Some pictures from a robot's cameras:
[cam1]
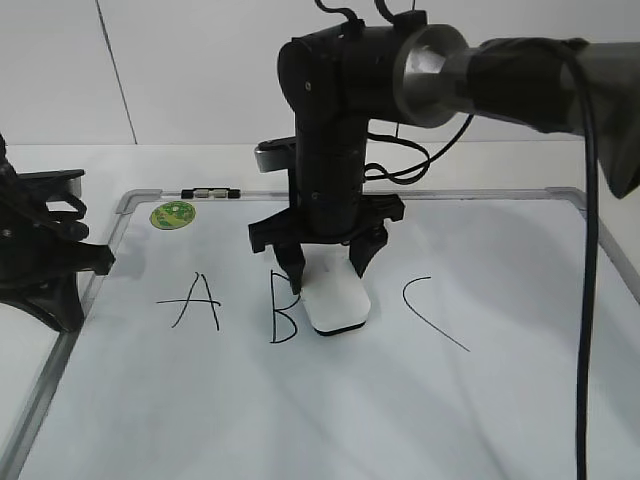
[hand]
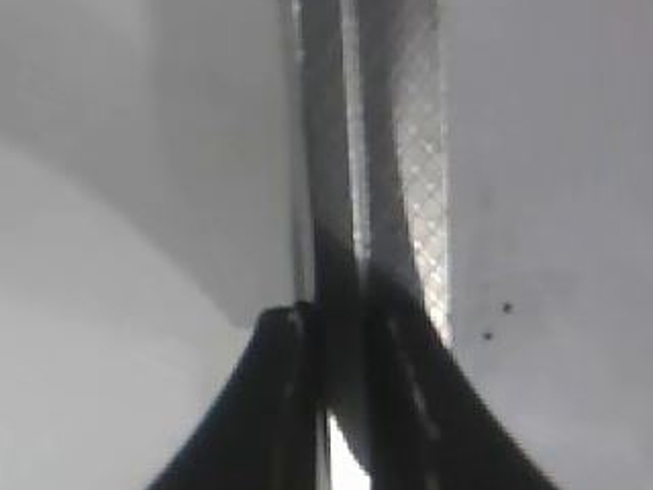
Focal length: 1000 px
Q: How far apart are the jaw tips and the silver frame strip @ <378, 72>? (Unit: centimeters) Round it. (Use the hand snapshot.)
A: About 4 centimetres
